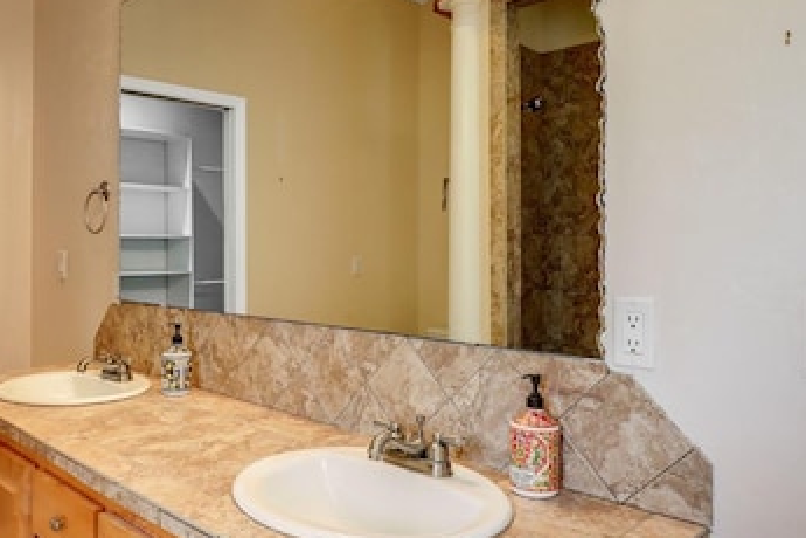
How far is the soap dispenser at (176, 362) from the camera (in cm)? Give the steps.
Endpoints: (176, 321), (174, 395)
Physical size ~ 21.6 cm
Apparent size = sqrt((176 - 174)**2 + (395 - 321)**2) = 74 px
Focal length ~ 690 px
Depth = focal length * physical size / apparent size = 690 * 21.6 / 74 = 201.4 cm
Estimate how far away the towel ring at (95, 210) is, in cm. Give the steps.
Endpoints: (102, 180), (93, 234)
Physical size ~ 20.5 cm
Apparent size = sqrt((102 - 93)**2 + (234 - 180)**2) = 55 px
Depth = focal length * physical size / apparent size = 690 * 20.5 / 55 = 257.2 cm
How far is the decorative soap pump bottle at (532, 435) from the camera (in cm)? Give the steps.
Endpoints: (537, 373), (534, 498)
Physical size ~ 21.5 cm
Apparent size = sqrt((537 - 534)**2 + (498 - 373)**2) = 125 px
Depth = focal length * physical size / apparent size = 690 * 21.5 / 125 = 118.7 cm
